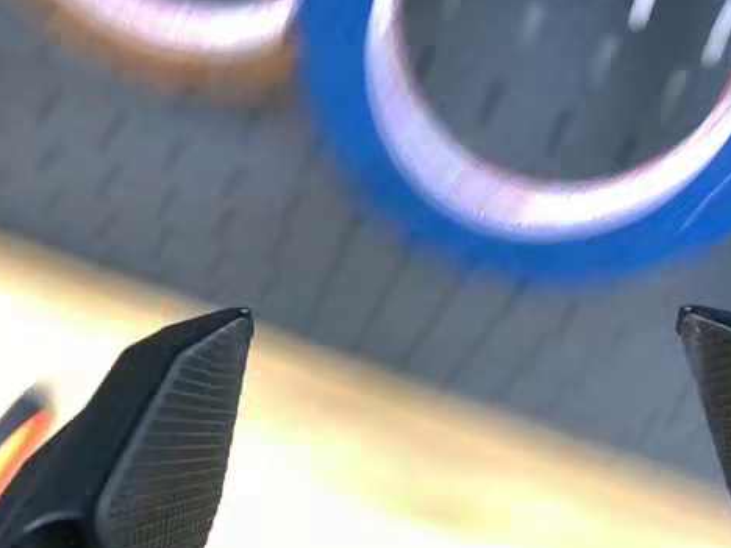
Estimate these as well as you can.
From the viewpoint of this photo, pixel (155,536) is 0.067 m away.
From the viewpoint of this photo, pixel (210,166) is 0.209 m away.
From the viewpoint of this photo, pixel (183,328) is 0.089 m away.
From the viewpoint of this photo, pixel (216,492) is 0.087 m away.
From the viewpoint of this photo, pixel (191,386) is 0.077 m away.
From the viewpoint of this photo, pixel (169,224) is 0.234 m away.
